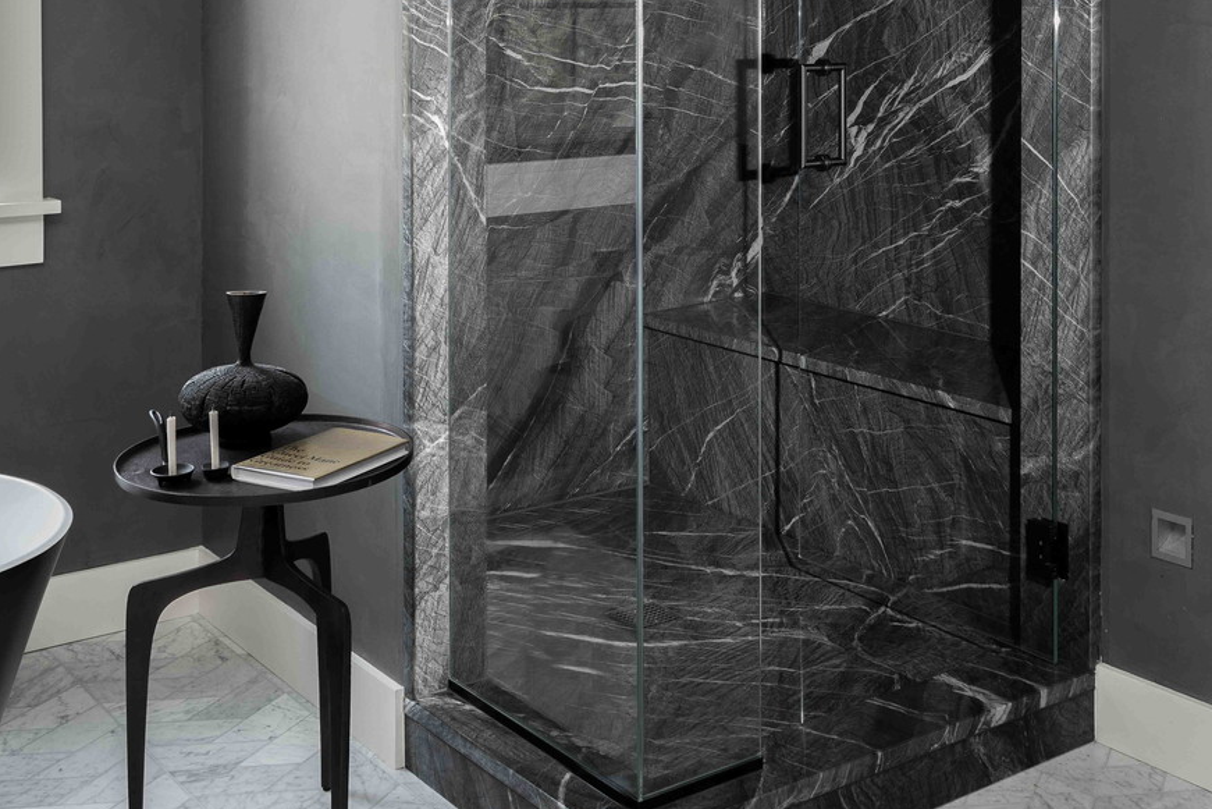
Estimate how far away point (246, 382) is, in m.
2.471
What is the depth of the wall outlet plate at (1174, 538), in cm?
274.0
